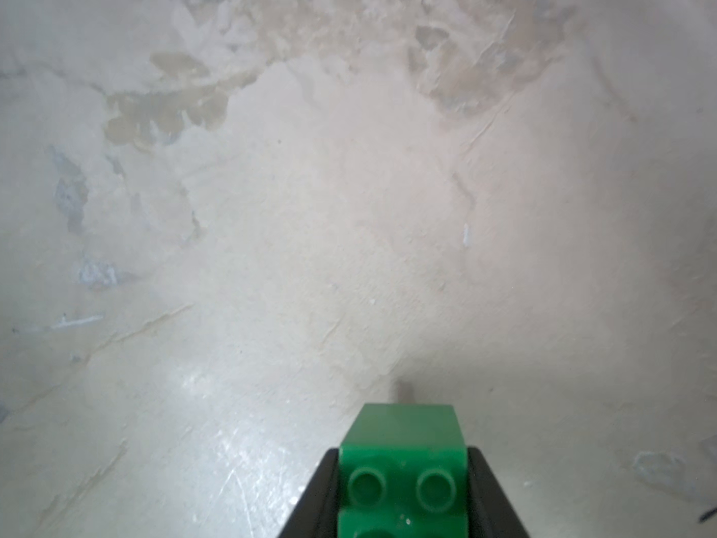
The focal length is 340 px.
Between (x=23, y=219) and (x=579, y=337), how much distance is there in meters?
0.25

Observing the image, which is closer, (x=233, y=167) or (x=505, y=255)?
(x=505, y=255)

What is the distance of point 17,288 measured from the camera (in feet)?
0.57

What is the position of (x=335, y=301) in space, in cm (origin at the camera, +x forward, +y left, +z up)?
(14.9, 0.9, -1.3)

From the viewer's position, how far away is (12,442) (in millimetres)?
162

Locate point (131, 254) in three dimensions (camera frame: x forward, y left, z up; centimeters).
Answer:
(16.7, 9.8, 0.5)

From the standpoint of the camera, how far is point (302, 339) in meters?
0.15

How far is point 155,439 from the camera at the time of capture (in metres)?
0.15

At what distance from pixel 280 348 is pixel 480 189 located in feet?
0.35

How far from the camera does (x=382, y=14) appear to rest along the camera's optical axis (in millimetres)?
166

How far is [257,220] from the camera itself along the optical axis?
0.525 feet

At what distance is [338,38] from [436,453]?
6.68 inches

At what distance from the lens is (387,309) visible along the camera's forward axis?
0.14 meters

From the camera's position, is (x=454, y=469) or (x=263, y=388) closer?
(x=454, y=469)

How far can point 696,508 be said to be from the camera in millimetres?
113

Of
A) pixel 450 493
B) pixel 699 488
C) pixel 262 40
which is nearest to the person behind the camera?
pixel 450 493

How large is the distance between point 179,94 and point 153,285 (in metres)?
0.08

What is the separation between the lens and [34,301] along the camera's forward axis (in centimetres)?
17.1

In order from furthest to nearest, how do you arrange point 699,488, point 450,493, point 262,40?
point 262,40 → point 699,488 → point 450,493

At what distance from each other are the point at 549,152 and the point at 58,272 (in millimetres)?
223

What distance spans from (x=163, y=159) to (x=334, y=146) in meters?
0.08

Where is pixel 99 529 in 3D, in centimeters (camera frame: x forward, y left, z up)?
(15.1, 10.2, -9.7)

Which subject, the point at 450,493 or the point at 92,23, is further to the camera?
the point at 92,23
